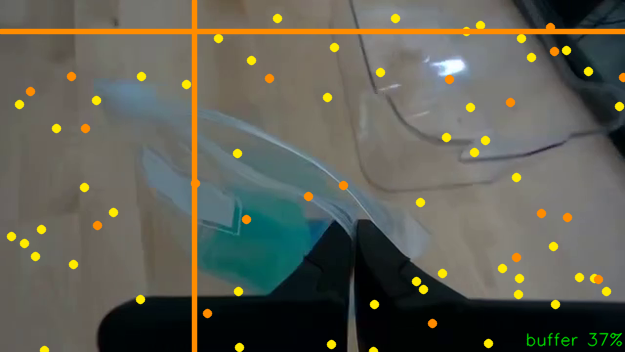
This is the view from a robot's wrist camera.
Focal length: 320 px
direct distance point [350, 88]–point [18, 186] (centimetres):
30.2
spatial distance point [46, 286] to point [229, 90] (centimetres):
21.5
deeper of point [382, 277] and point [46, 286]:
point [46, 286]
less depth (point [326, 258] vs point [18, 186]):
point [326, 258]
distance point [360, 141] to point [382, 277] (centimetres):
24.9
